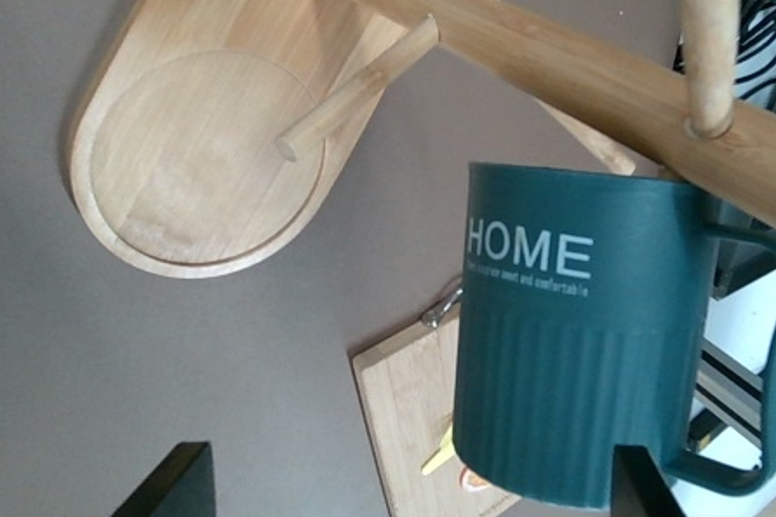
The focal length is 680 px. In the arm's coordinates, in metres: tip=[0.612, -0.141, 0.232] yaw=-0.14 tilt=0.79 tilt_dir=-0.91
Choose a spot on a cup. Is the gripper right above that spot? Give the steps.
Cup: at (580, 326)
Going straight down, the gripper lands at: (143, 137)
Error right in the picture ≈ 0.058 m
Error up in the picture ≈ 0.016 m (as if seen from straight overhead; perspective puts the point's pixel below the landing spot)
Picture right, in the arm's axes = (cos(yaw), sin(yaw)) = (cos(-0.14), sin(-0.14)) = (0.990, -0.140)
Picture up, in the arm's axes = (-sin(yaw), cos(yaw)) = (0.140, 0.990)
Move = error right * picture right + error up * picture up = 0.058 * (0.990, -0.140) + 0.016 * (0.140, 0.990) = (0.060, 0.008) m
New position = tip + move = (0.612, -0.141) + (0.060, 0.008) = (0.672, -0.133) m
Length of the move = sqrt(0.060^2 + 0.008^2) = 0.061 m
Lined up (within 0.02 m)? 0.061 >= 0.02, so no
